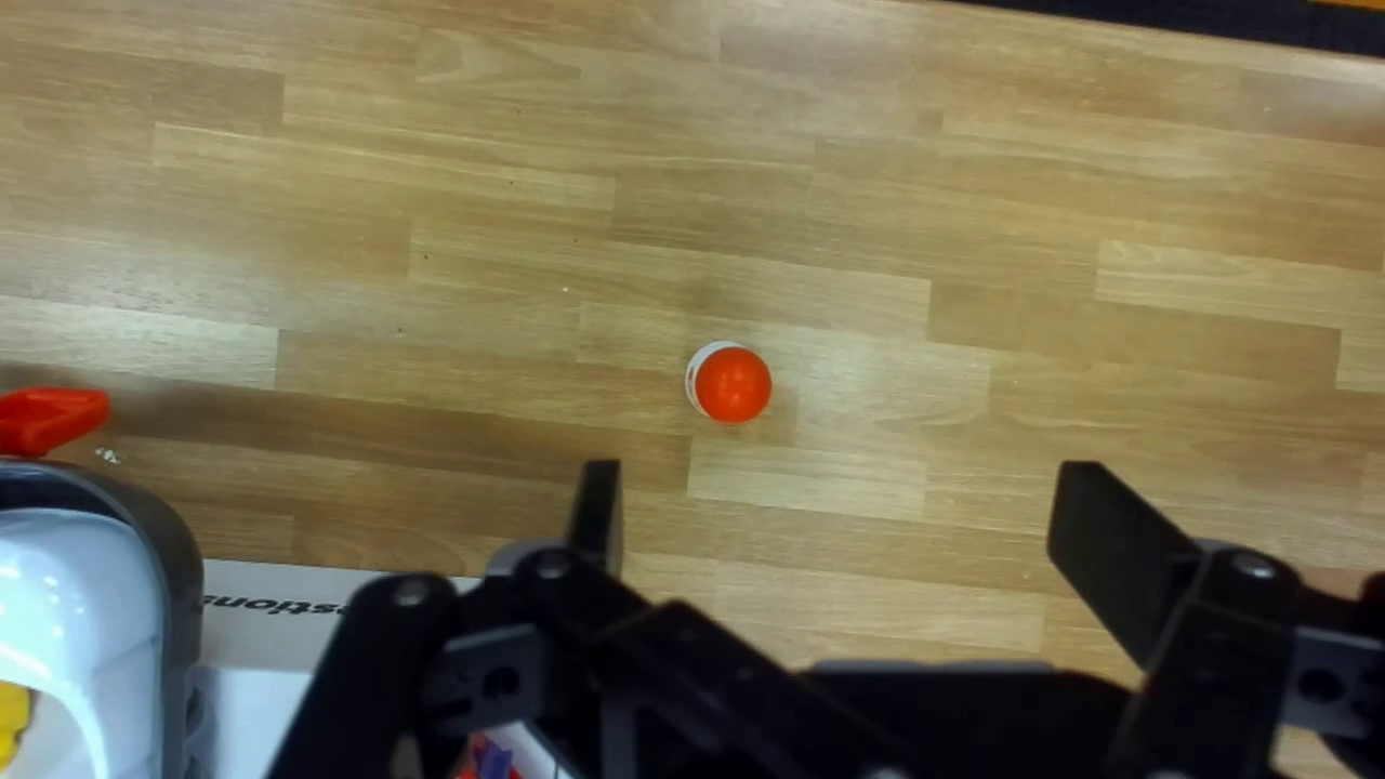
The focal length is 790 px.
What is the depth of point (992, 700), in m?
0.091
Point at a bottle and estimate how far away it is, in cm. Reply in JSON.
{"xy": [731, 383], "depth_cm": 28.5}
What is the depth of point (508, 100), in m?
0.340
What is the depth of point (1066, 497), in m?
0.155
